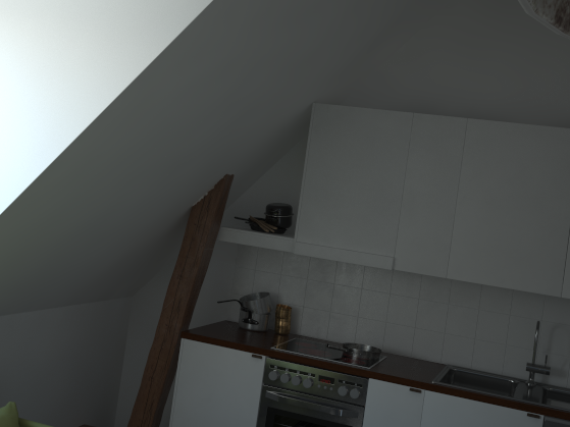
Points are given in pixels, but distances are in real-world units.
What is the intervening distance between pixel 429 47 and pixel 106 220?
2.36m

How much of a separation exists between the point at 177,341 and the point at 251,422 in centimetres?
67

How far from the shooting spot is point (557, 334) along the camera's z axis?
544 centimetres

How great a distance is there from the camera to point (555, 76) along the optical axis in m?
5.47

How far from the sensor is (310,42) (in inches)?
179

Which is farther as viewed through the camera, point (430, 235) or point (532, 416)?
point (430, 235)

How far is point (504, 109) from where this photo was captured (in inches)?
218

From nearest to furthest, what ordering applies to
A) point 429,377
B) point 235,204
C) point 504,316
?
1. point 429,377
2. point 504,316
3. point 235,204

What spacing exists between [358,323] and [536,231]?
4.28 feet

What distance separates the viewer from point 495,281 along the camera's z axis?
16.7 ft

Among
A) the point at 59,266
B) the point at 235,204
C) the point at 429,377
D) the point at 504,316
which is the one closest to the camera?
the point at 59,266

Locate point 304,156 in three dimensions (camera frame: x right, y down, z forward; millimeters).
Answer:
(124, -372, 5893)

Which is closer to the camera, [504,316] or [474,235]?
[474,235]

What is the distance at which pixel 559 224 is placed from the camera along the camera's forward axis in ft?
16.4

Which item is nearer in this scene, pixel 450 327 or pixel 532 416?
pixel 532 416

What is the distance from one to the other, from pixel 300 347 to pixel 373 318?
59 cm

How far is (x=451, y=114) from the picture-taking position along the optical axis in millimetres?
5635

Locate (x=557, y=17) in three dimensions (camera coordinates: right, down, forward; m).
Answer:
(0.20, -0.14, 0.68)

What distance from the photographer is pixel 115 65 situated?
11.7ft

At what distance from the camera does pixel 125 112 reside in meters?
3.73

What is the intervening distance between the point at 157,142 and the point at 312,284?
1.97 meters

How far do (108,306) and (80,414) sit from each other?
700mm

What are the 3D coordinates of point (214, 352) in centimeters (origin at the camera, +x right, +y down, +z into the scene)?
(-41, 80, 525)
